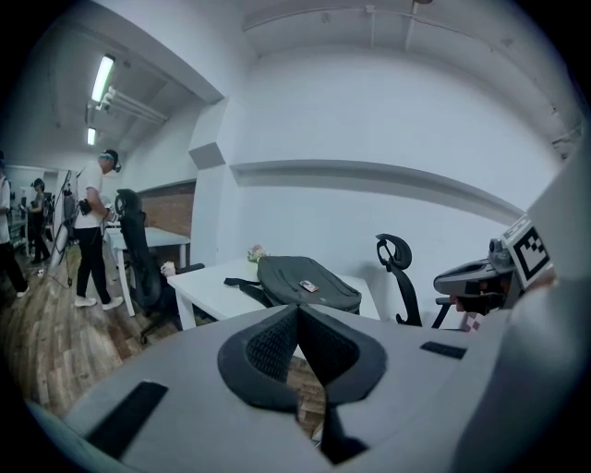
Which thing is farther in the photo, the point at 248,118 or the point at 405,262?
the point at 248,118

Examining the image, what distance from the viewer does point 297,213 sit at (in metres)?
1.054

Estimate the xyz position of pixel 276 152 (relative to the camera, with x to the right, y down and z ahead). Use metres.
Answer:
(-0.146, -0.605, 0.914)

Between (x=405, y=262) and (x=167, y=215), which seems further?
(x=167, y=215)

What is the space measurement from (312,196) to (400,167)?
2.081ft

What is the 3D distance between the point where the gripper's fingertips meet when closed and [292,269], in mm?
505

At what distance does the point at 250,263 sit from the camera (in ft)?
2.642

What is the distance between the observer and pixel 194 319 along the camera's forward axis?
20.03 inches

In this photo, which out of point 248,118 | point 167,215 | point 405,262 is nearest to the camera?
point 405,262

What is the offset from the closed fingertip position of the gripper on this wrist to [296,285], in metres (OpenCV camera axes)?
(-0.008, 0.132, 0.393)

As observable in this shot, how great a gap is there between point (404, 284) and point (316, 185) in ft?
2.764

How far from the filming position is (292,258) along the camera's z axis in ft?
2.273

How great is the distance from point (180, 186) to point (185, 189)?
0.470ft

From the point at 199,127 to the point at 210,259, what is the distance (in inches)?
47.82

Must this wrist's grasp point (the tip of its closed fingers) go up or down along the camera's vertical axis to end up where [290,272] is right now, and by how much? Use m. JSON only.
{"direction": "down", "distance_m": 0.102}

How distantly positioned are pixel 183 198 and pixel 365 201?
6.616ft

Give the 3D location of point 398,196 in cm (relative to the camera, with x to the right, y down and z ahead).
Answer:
(72.1, -28.6, 84.2)

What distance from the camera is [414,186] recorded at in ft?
2.631

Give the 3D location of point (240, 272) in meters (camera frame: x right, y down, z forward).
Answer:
(-0.275, 0.179, 0.643)

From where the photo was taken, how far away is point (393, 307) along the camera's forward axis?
0.871 m

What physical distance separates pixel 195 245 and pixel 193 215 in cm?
28.3

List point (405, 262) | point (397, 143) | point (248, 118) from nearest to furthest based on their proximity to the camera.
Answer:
1. point (405, 262)
2. point (397, 143)
3. point (248, 118)

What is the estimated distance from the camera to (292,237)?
1.074m

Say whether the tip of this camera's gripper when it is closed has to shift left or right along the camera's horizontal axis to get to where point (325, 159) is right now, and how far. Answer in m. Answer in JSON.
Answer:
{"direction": "right", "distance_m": 0.178}

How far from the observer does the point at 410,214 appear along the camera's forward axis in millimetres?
823

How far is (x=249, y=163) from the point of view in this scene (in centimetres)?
97.8
